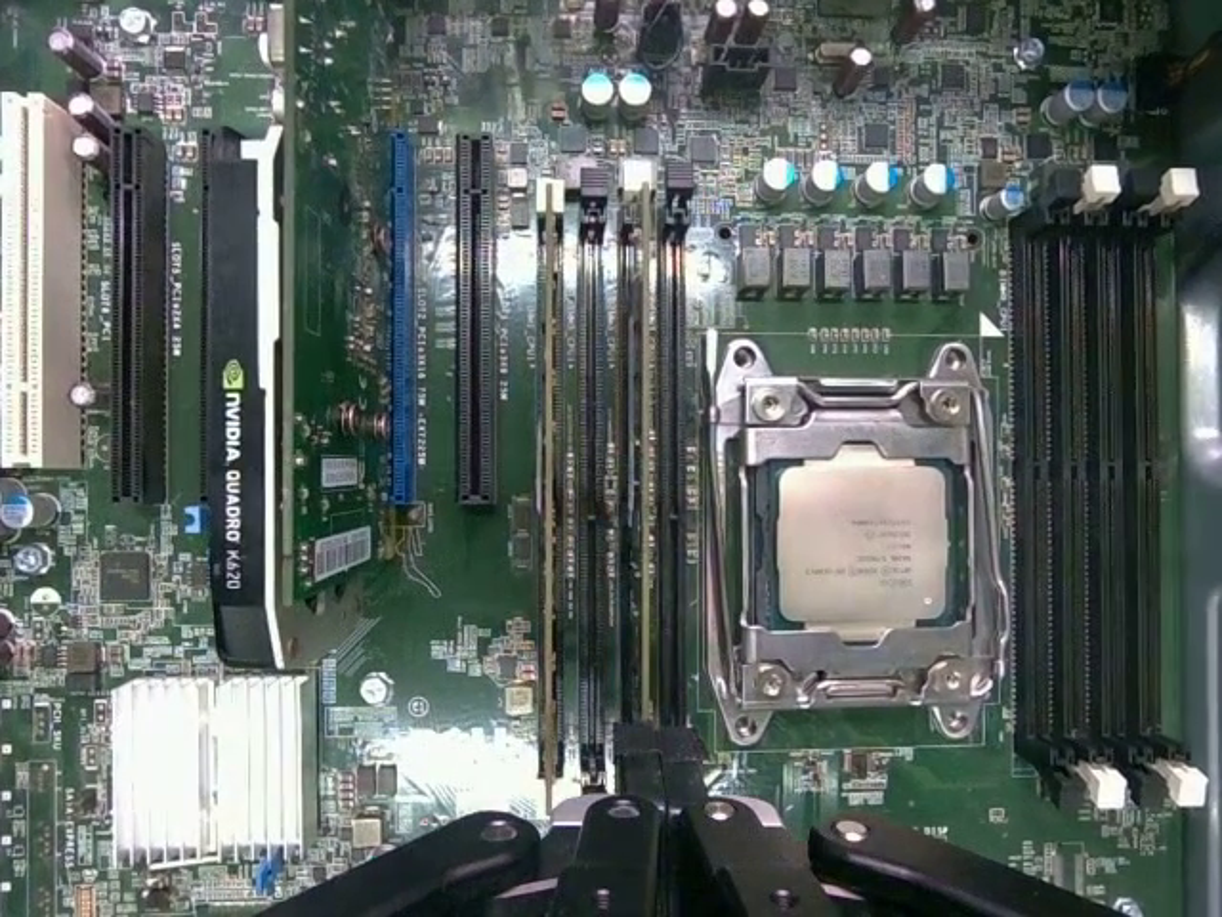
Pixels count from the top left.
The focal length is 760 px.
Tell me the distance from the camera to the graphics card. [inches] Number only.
4.7
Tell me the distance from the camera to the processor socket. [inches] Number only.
7.4
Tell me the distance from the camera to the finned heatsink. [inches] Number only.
6.9
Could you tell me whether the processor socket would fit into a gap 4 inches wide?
yes
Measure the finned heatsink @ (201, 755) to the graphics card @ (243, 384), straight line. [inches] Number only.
4.1
